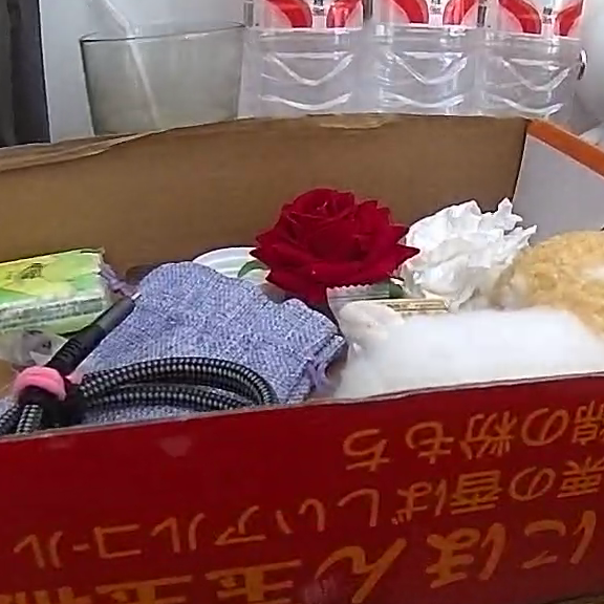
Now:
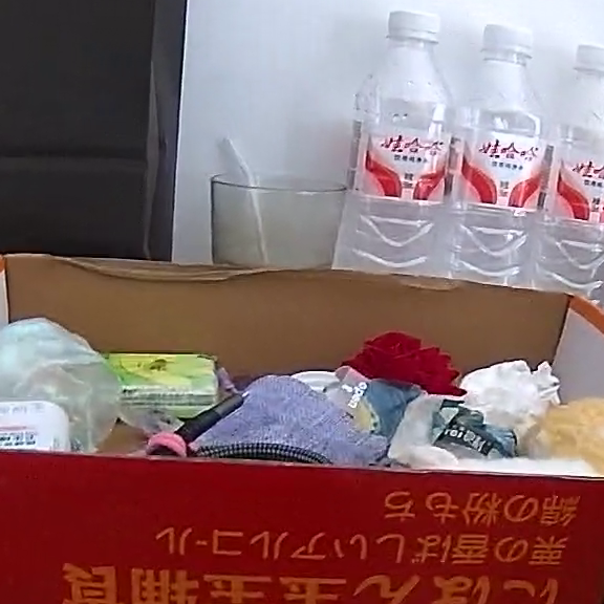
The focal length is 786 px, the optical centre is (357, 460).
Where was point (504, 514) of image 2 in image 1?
[522, 438]
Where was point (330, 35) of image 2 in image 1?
out of view
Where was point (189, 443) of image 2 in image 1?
[68, 374]
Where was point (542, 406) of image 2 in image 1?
[513, 252]
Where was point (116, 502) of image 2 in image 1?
out of view
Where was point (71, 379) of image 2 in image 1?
out of view
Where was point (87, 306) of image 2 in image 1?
out of view
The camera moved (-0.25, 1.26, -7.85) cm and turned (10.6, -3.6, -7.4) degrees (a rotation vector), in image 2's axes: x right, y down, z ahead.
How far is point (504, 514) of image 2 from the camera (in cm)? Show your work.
Same point in image 1: (522, 438)
Lens distortion: small
Without the rotation = (522, 438) rotated by (-10.6, 3.6, 7.4) degrees = (569, 610)
Shift in y = 610 - 514 = 96 px
Pixels from centre = 610 - 460 = 150 px
Depth = (focal length × move down - pixels from centre × move ahead) / shift = (786 × 1.26 - 150 × (-7.85)) / 96 = (990.36 - (-1177.5)) / 96 = 2167.86 / 96 = 22.6 cm
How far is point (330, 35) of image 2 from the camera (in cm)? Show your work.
Same point in image 1: out of view, so can't triangulate
Depth ≈ 46.5 cm
